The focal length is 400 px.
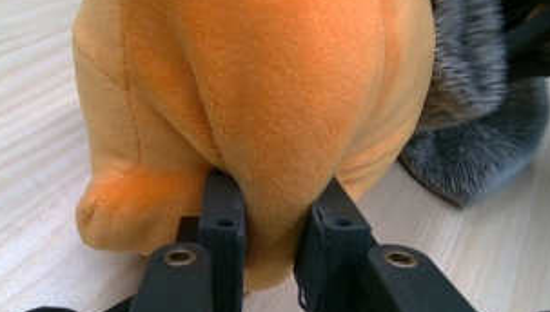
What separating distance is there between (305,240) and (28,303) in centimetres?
9.5

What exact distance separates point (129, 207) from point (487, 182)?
0.581 ft

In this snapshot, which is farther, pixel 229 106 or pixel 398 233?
pixel 398 233

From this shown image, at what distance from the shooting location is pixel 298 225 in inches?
3.55

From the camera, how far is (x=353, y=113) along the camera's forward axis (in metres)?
0.085

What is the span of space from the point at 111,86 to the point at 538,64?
15.9cm

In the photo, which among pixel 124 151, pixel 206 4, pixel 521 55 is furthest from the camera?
pixel 521 55

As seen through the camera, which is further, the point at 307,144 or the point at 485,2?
the point at 485,2

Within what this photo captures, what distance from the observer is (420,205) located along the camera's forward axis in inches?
7.92

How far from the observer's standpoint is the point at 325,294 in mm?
78

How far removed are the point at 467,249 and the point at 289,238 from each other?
0.431 feet

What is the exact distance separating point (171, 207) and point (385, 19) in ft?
0.226

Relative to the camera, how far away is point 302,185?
0.085 metres

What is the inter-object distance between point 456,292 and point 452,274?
12.7 centimetres

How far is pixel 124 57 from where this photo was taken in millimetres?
83

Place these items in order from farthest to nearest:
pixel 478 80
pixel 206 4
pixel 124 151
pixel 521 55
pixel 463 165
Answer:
1. pixel 463 165
2. pixel 521 55
3. pixel 478 80
4. pixel 124 151
5. pixel 206 4

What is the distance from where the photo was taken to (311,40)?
0.293ft

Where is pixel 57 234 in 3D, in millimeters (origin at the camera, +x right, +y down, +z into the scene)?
(-79, 29, 134)

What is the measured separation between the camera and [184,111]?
8.5 cm

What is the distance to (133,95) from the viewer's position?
87mm

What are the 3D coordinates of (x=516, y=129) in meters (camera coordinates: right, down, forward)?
(0.120, -0.013, 0.211)

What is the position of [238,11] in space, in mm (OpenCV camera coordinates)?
(-8, -29, 80)

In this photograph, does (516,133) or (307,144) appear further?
(516,133)
